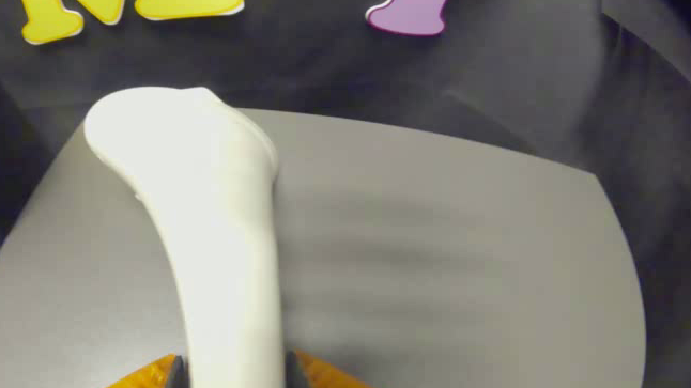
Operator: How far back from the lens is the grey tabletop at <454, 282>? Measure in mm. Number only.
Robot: 202
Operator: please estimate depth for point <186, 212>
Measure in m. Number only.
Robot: 0.149
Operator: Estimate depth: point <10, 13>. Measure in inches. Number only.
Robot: 9.7
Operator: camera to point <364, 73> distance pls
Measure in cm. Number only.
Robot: 57.8
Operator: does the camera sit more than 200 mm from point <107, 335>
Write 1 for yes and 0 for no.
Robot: 0
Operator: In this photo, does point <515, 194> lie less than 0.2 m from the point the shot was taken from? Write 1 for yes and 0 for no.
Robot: 0
